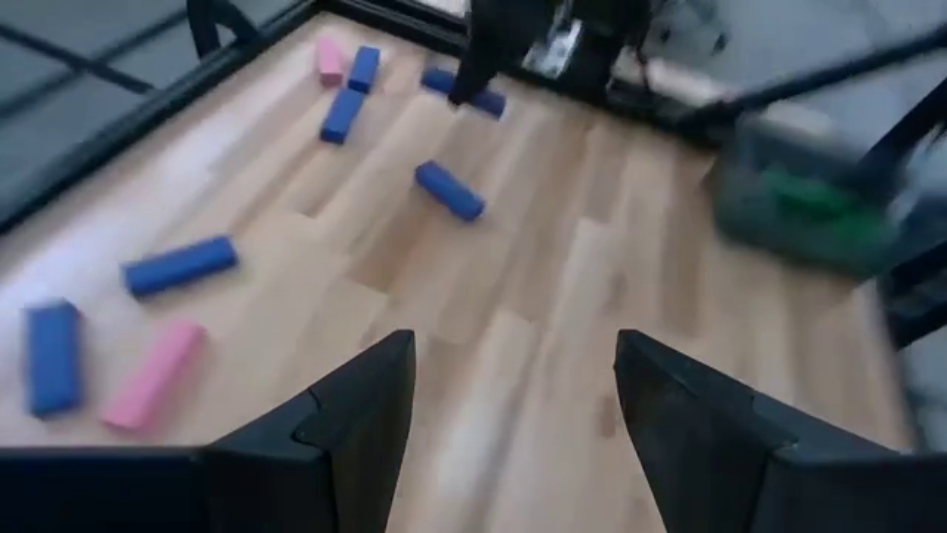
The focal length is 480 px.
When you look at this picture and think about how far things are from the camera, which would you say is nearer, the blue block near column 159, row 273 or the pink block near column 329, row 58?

The blue block.

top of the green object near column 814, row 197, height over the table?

It reaches 2.5 inches.

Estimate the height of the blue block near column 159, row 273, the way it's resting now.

Its top is 0.6 inches up.

